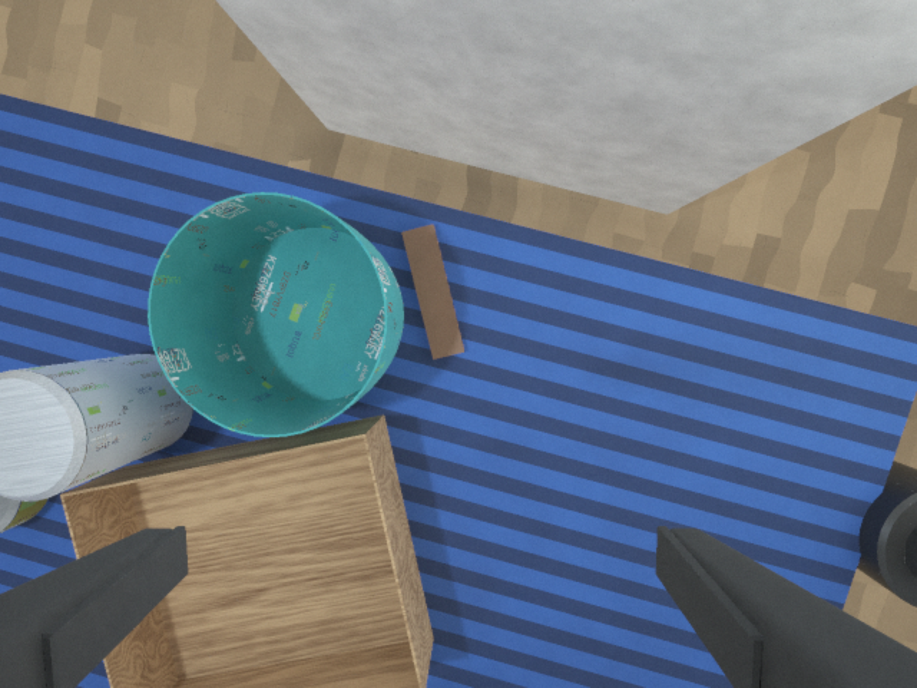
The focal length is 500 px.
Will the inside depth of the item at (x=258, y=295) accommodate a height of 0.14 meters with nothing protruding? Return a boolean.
False
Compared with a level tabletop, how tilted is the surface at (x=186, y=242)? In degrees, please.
~90°
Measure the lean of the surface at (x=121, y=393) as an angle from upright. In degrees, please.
~0°
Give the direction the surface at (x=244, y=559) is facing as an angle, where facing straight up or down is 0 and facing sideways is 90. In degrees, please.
~0°
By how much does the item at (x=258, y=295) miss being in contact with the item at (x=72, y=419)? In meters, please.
~0.04 meters
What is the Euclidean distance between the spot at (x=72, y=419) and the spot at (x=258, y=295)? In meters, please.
~0.14 meters
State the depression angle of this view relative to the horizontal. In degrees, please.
~85°
